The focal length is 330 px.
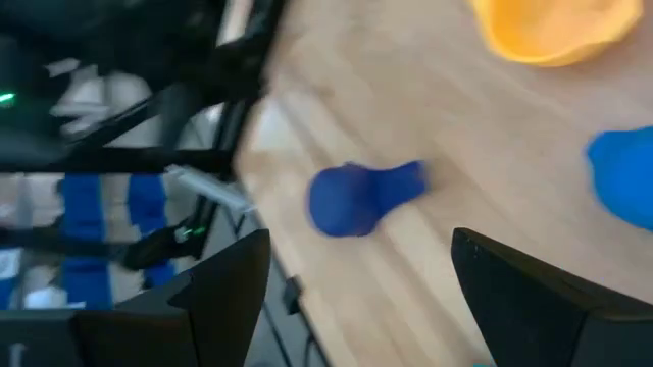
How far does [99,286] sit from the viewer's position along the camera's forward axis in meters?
2.75

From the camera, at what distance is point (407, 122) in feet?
0.96

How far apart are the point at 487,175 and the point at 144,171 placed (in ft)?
1.57

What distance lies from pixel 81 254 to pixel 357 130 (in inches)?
22.72

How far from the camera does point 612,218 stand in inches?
7.30

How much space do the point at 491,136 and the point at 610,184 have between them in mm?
81

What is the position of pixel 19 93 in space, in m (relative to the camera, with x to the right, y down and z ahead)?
(-0.194, -0.058, 0.206)

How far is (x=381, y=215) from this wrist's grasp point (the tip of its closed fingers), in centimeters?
21.5

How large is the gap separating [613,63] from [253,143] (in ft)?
1.46

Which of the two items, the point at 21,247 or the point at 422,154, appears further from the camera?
the point at 21,247

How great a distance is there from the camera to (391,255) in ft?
1.03

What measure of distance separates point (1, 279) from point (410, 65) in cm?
339.0

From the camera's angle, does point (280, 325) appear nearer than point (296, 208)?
No

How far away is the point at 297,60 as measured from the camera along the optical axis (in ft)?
1.40

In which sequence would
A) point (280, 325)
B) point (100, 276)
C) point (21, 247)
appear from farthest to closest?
point (100, 276), point (21, 247), point (280, 325)

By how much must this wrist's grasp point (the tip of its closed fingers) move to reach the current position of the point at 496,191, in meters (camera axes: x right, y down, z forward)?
(0.110, -0.015, 0.126)

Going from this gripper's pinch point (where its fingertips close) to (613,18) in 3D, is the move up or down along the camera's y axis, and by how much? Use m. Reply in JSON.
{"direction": "up", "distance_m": 0.096}

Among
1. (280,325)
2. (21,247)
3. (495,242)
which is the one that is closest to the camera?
(495,242)

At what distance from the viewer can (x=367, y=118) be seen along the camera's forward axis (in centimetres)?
33.2

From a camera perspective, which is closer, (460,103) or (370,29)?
(460,103)

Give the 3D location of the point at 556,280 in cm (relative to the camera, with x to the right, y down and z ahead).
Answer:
(4.8, 2.0, 6.8)

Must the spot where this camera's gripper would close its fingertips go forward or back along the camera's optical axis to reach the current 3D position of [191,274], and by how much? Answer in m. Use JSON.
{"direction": "back", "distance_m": 0.037}

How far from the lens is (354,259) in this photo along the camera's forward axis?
353 mm

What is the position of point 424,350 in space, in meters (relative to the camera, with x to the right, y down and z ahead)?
(0.084, 0.143, 0.286)

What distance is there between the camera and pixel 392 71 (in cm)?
30.6

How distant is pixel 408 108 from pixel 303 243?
0.723ft

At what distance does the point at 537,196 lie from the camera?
0.21 metres
